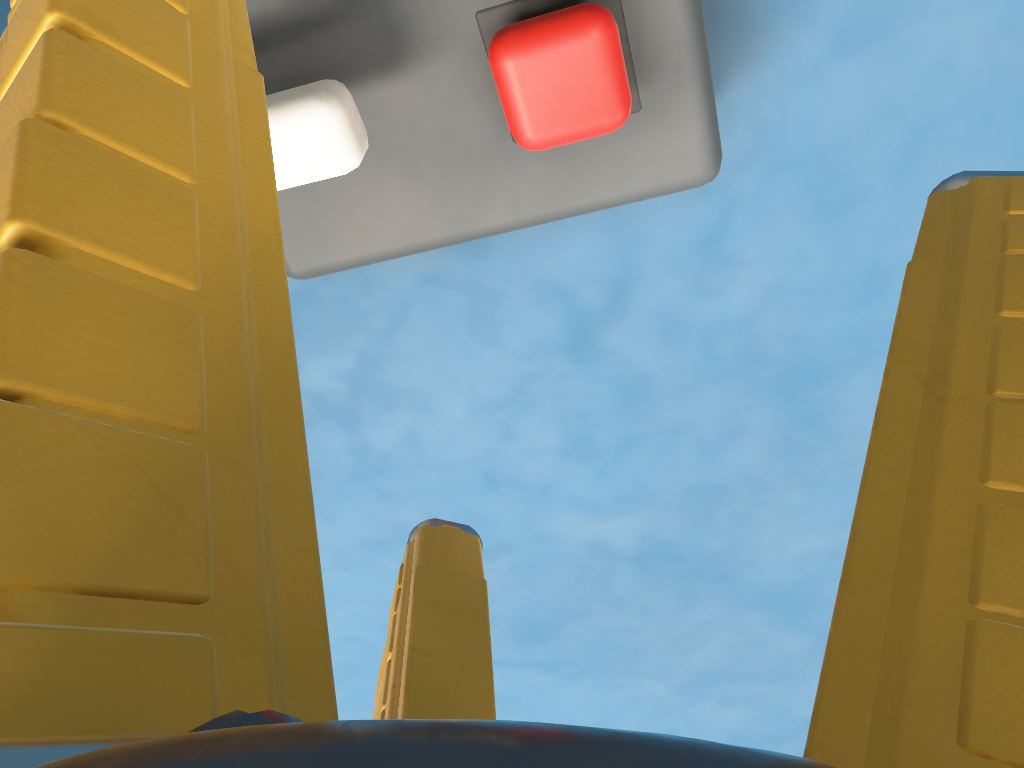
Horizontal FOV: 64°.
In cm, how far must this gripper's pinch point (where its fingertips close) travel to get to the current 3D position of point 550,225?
19.1

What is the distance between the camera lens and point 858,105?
0.932ft

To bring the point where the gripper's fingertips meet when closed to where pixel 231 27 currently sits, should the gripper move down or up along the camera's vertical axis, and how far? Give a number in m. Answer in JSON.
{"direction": "up", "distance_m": 0.025}

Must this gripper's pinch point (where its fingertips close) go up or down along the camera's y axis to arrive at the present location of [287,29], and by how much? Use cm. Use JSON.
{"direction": "up", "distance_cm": 8.1}

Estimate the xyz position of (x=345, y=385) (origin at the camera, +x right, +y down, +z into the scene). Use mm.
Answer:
(-77, 1, 378)

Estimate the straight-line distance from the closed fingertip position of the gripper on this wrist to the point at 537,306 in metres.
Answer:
0.211

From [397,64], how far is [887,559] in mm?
198

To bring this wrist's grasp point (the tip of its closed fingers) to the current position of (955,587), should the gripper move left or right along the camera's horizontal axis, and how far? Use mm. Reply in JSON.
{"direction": "right", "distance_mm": 33}

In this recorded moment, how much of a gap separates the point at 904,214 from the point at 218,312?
0.304 metres

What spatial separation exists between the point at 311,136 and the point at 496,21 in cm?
6.1

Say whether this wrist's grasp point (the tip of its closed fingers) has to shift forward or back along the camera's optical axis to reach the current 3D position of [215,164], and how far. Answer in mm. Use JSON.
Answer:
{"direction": "back", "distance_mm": 59}

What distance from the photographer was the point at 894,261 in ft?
1.060

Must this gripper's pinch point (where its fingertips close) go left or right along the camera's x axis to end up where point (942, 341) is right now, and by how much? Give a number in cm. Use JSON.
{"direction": "right", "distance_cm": 4.4}

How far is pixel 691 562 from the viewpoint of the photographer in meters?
0.449

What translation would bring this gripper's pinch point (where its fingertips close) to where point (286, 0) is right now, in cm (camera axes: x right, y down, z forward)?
(-6.4, -8.6, 8.3)

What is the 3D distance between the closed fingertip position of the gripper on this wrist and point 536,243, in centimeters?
19.5

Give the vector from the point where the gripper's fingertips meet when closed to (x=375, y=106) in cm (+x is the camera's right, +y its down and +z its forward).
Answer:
(-4.3, -6.4, 10.1)

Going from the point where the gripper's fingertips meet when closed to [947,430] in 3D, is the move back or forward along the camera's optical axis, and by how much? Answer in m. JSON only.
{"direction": "back", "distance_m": 0.054}

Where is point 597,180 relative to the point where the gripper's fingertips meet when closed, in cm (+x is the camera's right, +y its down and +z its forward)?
(2.2, -4.6, 11.3)

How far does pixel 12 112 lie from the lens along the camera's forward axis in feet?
0.224
